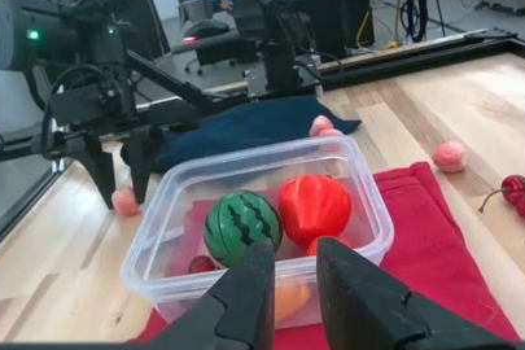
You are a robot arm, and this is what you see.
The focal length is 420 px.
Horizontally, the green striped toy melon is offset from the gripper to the left.
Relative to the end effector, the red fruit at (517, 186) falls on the right.
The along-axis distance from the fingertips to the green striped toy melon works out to 185 millimeters.
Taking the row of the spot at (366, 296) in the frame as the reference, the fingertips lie above it.
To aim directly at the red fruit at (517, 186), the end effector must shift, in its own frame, down.
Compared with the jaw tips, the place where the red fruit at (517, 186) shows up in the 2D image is higher.
